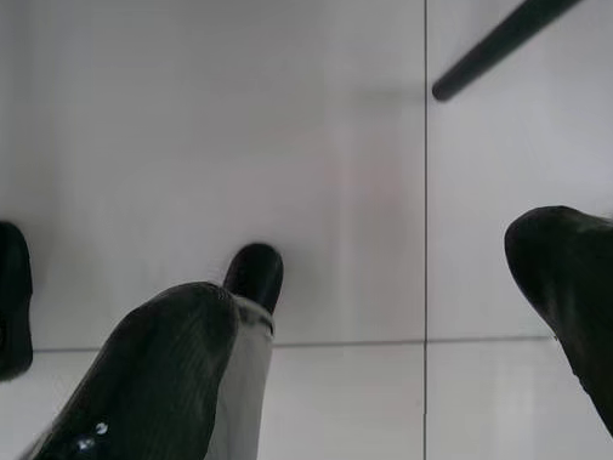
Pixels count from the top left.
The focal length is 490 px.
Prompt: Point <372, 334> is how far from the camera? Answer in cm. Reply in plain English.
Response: The photo places point <372, 334> at a depth of 62.1 cm.

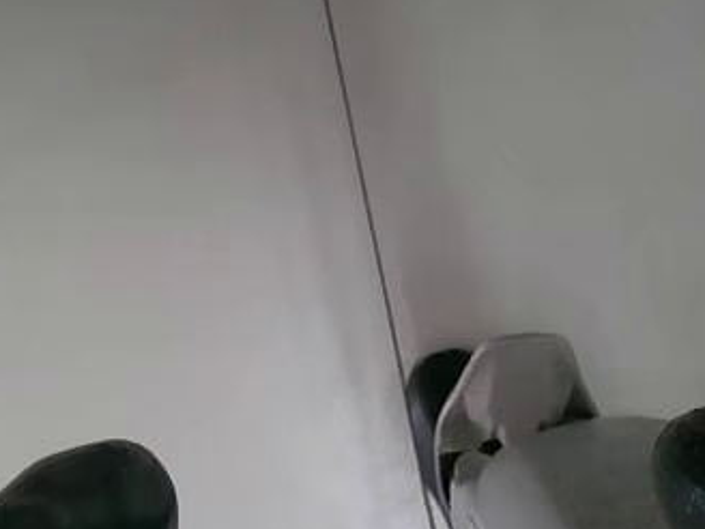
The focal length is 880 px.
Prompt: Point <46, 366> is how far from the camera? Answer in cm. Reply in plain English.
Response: The photo places point <46, 366> at a depth of 63.2 cm.

